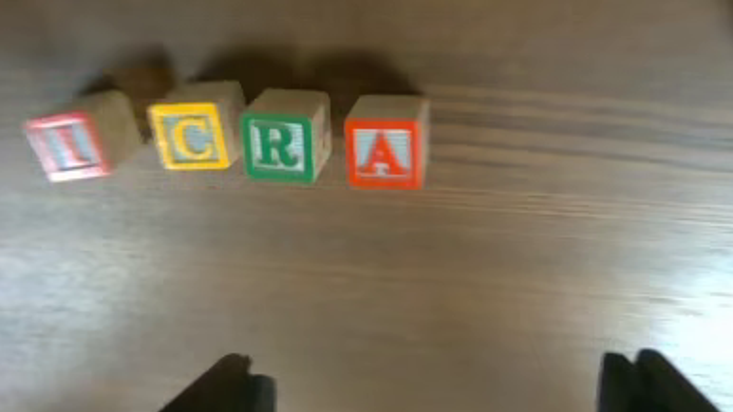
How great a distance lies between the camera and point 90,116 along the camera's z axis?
268 millimetres

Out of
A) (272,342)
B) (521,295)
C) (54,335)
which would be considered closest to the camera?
(521,295)

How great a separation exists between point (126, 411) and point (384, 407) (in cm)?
16.8

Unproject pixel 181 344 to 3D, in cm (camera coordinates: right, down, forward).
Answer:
(-10.6, 7.9, 36.7)

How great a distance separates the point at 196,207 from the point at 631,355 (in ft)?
0.767

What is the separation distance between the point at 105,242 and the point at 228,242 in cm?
7.1

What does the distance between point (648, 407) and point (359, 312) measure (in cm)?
26.0

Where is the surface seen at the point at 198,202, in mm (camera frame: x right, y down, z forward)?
(-84, -2, 316)

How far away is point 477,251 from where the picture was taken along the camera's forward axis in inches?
11.75

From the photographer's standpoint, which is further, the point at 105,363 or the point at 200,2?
the point at 105,363

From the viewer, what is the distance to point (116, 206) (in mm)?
327

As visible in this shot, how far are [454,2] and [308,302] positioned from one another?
0.174 meters

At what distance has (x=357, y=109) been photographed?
254 mm

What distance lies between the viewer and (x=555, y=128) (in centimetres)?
26.1

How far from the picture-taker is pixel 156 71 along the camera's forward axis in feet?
0.933

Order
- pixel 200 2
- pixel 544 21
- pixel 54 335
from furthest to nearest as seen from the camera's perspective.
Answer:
pixel 54 335, pixel 200 2, pixel 544 21

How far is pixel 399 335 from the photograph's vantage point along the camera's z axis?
333 mm

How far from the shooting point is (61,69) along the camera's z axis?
0.293 m

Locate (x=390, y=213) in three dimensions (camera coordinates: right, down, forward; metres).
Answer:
(0.012, 0.003, 0.297)

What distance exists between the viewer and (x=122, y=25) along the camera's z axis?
0.906ft

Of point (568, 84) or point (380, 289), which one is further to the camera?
point (380, 289)

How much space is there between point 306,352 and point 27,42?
0.688ft
